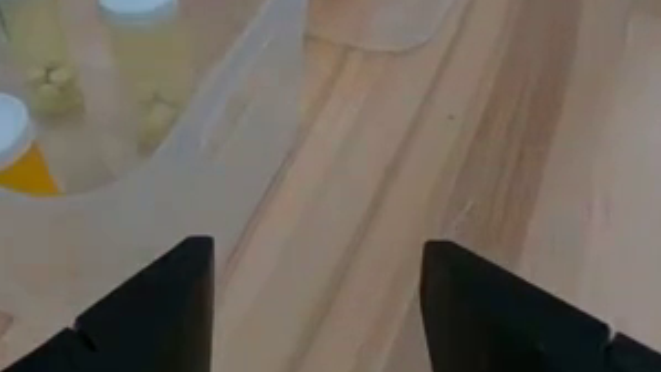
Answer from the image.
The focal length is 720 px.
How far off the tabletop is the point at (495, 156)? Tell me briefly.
The point at (495, 156) is 0mm above the tabletop.
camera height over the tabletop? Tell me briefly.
The lens's height over the tabletop is 196mm.
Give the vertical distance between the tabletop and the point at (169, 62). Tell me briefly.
The point at (169, 62) is 41mm above the tabletop.
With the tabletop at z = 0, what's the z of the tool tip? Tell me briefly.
To bring its tips level with the tabletop, the hand must descend 104mm.
